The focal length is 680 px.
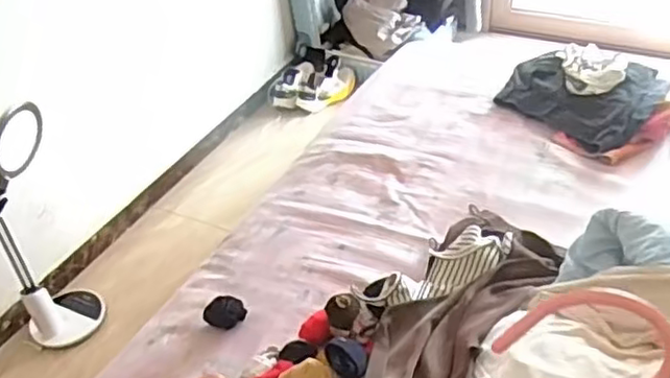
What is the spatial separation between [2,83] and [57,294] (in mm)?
568

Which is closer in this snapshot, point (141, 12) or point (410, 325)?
point (410, 325)

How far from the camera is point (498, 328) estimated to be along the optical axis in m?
0.999

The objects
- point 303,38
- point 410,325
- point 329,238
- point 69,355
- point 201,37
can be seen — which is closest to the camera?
point 410,325

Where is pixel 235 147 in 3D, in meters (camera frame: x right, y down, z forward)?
(-0.341, -0.140, 2.354)

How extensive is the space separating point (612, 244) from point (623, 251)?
0.028 meters

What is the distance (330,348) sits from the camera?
3.436ft

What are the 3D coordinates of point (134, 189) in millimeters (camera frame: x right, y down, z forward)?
(-626, 3, 2145)

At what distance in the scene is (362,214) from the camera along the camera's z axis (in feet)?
4.607

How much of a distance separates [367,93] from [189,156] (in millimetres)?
727

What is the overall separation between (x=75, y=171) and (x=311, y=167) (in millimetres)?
796

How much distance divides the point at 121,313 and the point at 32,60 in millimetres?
705

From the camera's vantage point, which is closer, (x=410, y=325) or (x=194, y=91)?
(x=410, y=325)

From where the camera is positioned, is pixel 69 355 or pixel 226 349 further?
pixel 69 355

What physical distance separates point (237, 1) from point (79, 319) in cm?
115.4

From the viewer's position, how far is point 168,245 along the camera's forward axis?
2093 millimetres

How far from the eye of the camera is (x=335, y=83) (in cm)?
249.2

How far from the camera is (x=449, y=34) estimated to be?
2642mm

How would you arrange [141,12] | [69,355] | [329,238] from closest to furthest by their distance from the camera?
1. [329,238]
2. [69,355]
3. [141,12]

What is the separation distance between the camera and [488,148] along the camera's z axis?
1519 mm

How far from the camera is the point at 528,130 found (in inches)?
60.86

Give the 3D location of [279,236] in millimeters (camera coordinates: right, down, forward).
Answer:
(-112, 96, 1367)

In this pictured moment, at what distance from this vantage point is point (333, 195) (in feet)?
4.763
